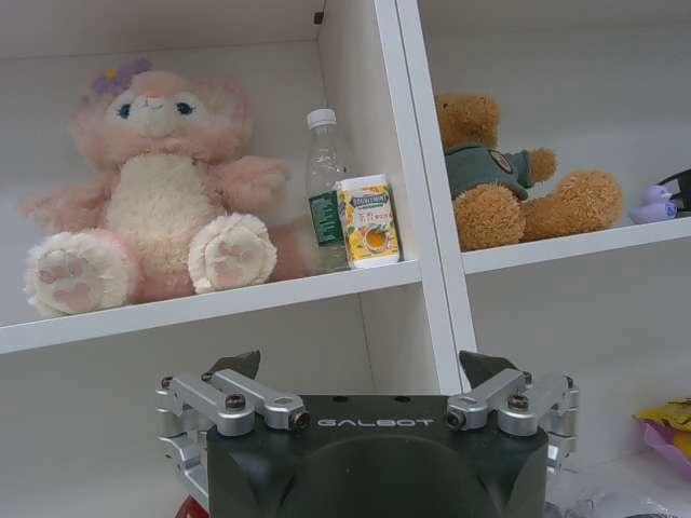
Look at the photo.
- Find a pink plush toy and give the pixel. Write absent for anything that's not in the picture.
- (152, 194)
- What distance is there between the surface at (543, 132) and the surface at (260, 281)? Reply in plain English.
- The distance of the surface at (543, 132) from the surface at (260, 281) is about 520 mm.
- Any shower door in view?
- Nope.
